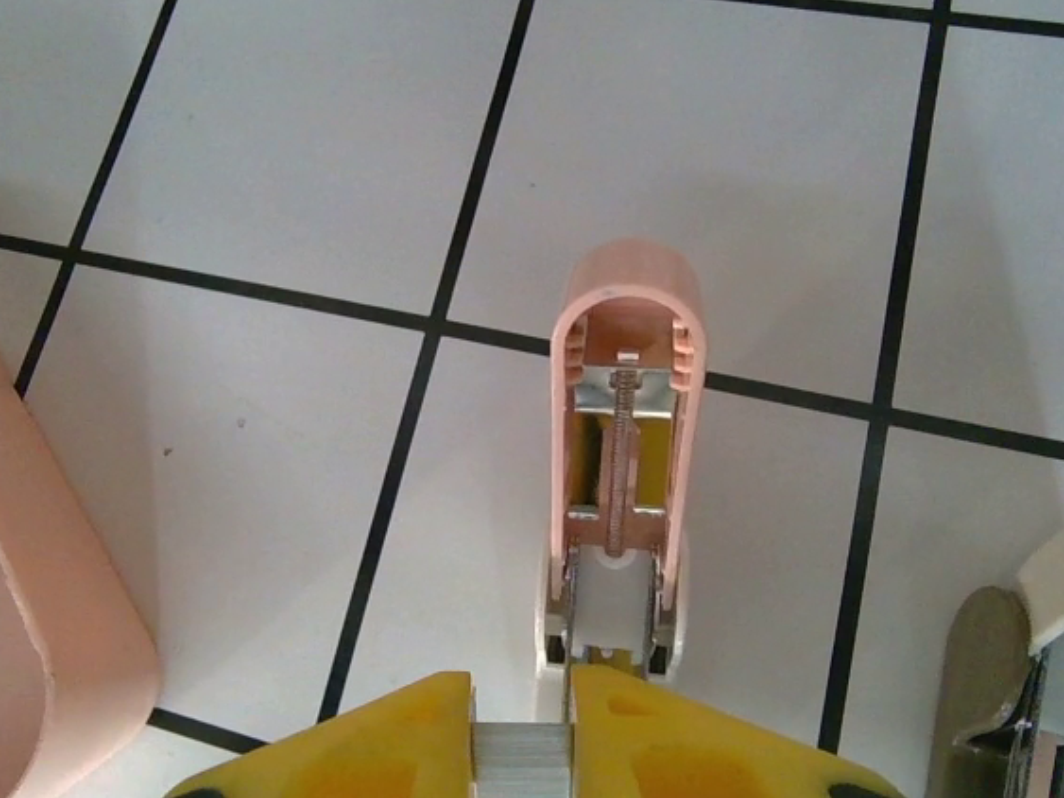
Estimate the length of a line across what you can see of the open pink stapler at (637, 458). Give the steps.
True size ≈ 2.2 cm
Edges: (552, 454), (687, 461)
Size in the image = √((687 − 552)² + (461 − 454)²) = 135 px
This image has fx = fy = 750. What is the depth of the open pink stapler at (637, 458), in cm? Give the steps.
Distance from the camera = focal length × true size / size in the image = 750 × 2.2 / 135 = 12.2 cm
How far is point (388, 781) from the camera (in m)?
0.070
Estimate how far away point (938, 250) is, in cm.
16.5
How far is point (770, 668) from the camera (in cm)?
15.0
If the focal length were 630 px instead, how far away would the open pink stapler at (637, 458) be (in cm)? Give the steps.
Distance from the camera = focal length × true size / size in the image = 630 × 2.2 / 135 = 10.3 cm
